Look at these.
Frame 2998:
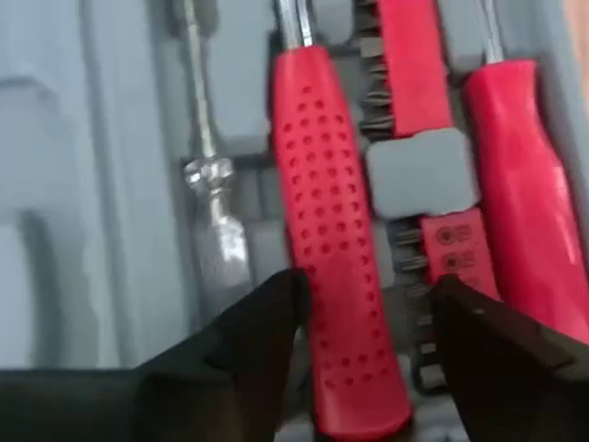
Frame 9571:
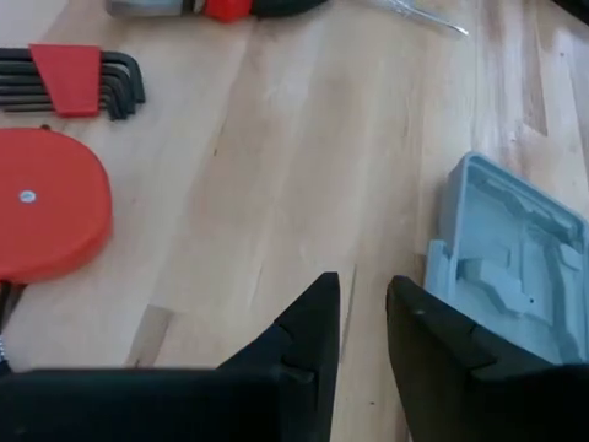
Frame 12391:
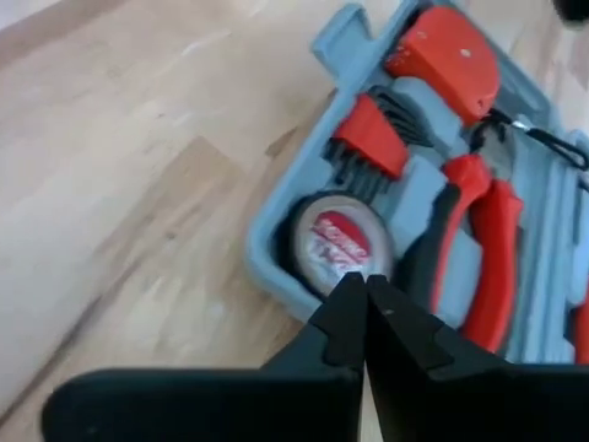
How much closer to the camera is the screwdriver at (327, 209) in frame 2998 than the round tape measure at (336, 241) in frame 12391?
1.6 in

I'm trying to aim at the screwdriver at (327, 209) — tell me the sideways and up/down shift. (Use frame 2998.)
0.4 in left / 0.9 in up

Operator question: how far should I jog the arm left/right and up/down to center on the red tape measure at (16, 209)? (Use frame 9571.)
4.9 in left / 0.5 in up

